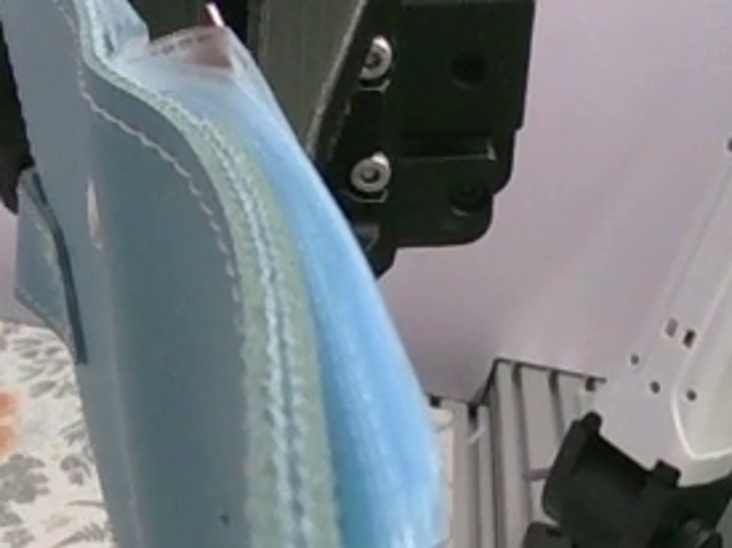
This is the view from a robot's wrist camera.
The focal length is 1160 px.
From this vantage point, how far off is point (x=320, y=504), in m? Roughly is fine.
0.08

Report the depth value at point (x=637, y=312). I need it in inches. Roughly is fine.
36

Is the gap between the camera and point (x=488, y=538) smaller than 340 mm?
nope

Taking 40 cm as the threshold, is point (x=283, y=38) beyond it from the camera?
nope

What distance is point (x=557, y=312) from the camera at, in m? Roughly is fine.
0.91

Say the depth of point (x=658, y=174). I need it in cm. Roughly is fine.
85

